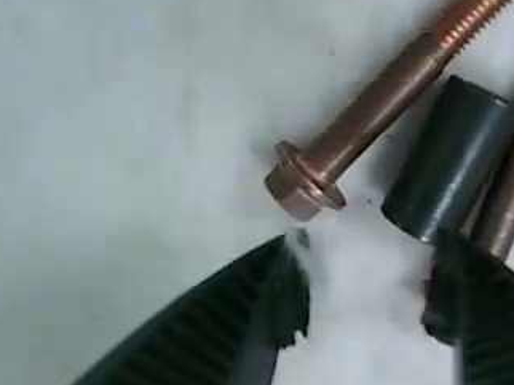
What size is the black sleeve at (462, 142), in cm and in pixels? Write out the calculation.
Physical span ≈ 3.5 cm
Opposite edges: (413, 237), (489, 91)
Apparent span = √((489 - 413)² + (237 - 91)²) = 165 px
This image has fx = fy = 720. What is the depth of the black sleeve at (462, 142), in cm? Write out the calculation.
Depth = focal length × physical span / apparent span = 720 × 3.5 / 165 = 15.3 cm
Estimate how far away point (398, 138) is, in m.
0.17
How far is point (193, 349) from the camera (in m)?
0.10
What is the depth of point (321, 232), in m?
0.17
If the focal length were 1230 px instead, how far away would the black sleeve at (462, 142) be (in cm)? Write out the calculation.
Depth = focal length × physical span / apparent span = 1230 × 3.5 / 165 = 26.1 cm
